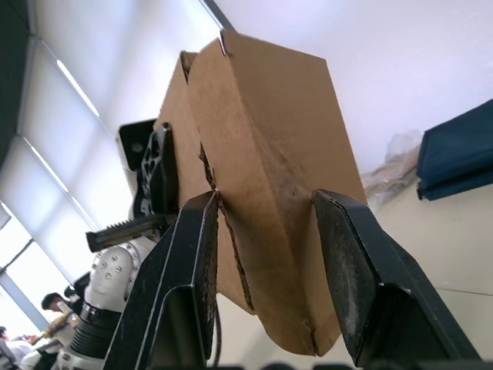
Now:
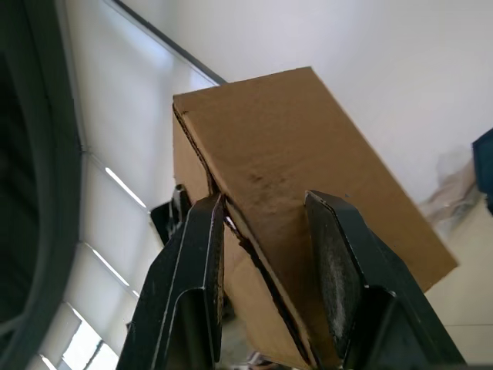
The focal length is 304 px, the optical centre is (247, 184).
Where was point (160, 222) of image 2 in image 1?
[127, 140]
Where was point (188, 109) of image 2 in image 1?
moved
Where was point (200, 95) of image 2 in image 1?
moved
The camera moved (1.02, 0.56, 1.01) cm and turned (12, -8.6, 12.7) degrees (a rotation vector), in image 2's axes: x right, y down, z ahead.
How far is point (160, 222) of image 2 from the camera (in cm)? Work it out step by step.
In image 1: (127, 140)
Lens distortion: small
Corrected for the turn = (127, 140) rotated by (-12, 8.6, -12.7) degrees = (177, 225)
Disparity in x = 177 − 160 = 17 px
Pixels from centre = 177 − 247 = -70 px
Depth = (focal length × move right − pixels from centre × move ahead) / disparity = (304 × 1.02 − (-70) × 1.01) / 17 = (310.08 − (-70.7)) / 17 = 380.78 / 17 = 22.4 cm
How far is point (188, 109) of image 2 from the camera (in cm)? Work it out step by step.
In image 1: it moved, so can't triangulate
Estimated depth ≈ 11.2 cm
